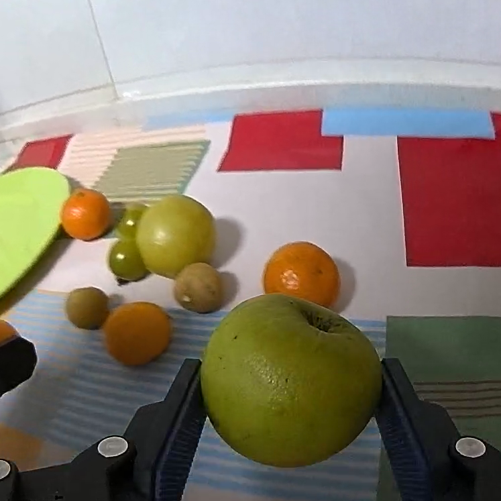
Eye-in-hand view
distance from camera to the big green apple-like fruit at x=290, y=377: 8.8 cm
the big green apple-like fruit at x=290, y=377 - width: 4.4 cm
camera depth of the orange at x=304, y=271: 20.4 cm
